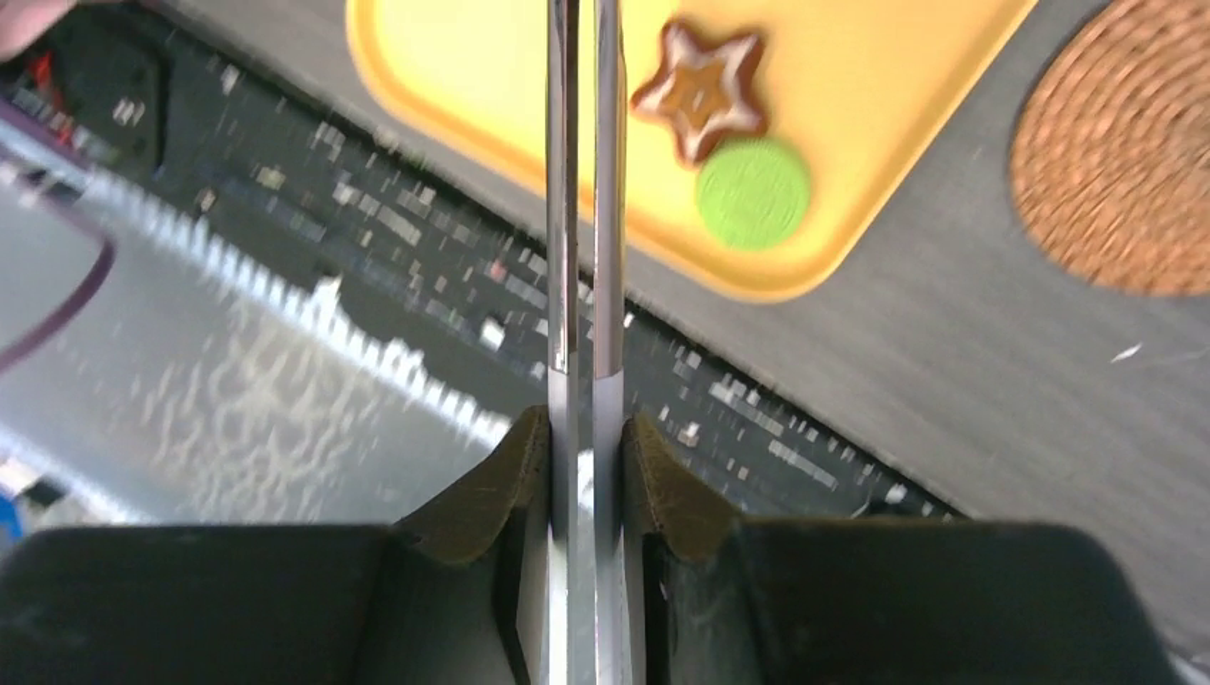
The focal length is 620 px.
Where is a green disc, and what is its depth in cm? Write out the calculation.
Pixel: (752, 193)
Edges: (695, 194), (809, 194)
Span in pixels = 809 - 695 = 114 px
Real span ≈ 4.3 cm
Distance from the camera = focal length × real span / span in pixels = 620 × 4.3 / 114 = 23.4 cm
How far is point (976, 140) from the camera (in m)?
0.211
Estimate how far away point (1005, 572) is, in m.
0.032
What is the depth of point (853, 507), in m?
0.306
